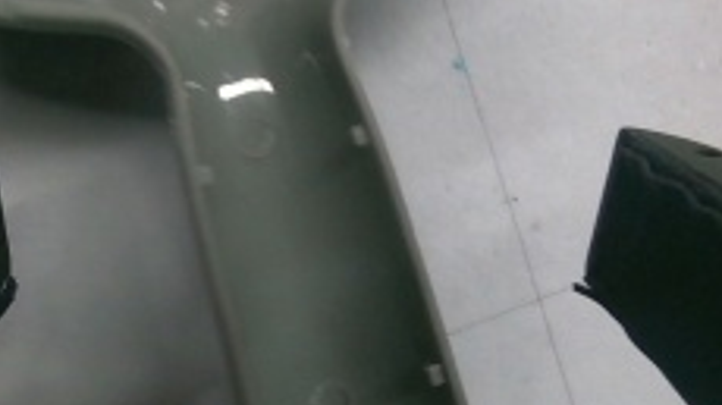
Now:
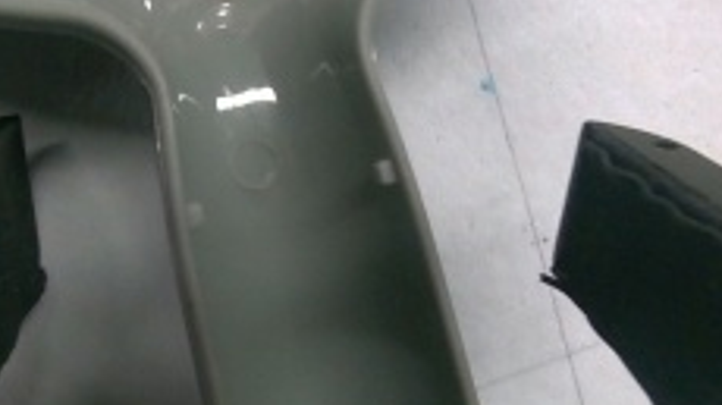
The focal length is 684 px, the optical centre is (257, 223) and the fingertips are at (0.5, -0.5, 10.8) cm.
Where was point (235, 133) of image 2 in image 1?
[236, 111]
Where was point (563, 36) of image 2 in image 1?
[526, 17]
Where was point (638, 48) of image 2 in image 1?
[595, 26]
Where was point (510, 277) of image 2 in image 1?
[484, 233]
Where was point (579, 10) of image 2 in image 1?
out of view
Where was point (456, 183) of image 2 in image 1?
[433, 151]
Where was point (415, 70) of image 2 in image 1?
[394, 54]
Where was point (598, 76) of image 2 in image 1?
[559, 53]
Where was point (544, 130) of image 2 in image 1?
[511, 102]
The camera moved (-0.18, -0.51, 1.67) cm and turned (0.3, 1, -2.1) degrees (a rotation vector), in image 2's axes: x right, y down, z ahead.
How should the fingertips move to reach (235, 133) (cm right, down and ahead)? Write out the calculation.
In image 1: (236, 111)
Lens distortion: small
Without the rotation = (236, 111) rotated by (-0.3, -1, 2.1) degrees = (228, 114)
Shift in y = 114 - 133 = -19 px
Pixels from centre = 114 - 223 = -109 px
Depth = (focal length × move down - pixels from centre × move ahead) / shift = (684 × (-0.51) - (-109) × 1.67) / (-19) = (-348.84 - (-182.03)) / (-19) = -166.81 / (-19) = 8.8 cm
Right of the camera = (x - centre x) × depth / focal length = (235 - 257) × 8.8 / 684 = -0.3 cm
Down from the camera = (y - centre y) × depth / focal length = (133 - 223) × 8.8 / 684 = -1.2 cm
Offset = (right, down, depth) - fingertips = (-0.3, -1.2, 8.8) - (0.5, -0.5, 10.8) = (-0.8, -0.7, -2.0) cm
Is that point where the fingertips would close? maybe
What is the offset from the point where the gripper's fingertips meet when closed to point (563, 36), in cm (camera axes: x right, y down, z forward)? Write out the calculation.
In image 1: (526, 17)
Lens distortion: small
Without the rotation = (526, 17) rotated by (-0.3, -1, 2.1) degrees = (519, 32)
Shift in x = 519 - 563 = -44 px
Pixels from centre = 519 - 257 = 262 px
Depth = (focal length × move right - pixels from centre × move ahead) / shift = (684 × (-0.18) - 262 × 1.67) / (-44) = (-123.12 - 437.54) / (-44) = -560.66 / (-44) = 12.7 cm
Right of the camera = (x - centre x) × depth / focal length = (563 - 257) × 12.7 / 684 = 5.7 cm
Down from the camera = (y - centre y) × depth / focal length = (36 - 223) × 12.7 / 684 = -3.5 cm
Offset = (right, down, depth) - fingertips = (5.7, -3.5, 12.7) - (0.5, -0.5, 10.8) = (5.2, -3.0, 1.9) cm
Is that point where the fingertips would close? no
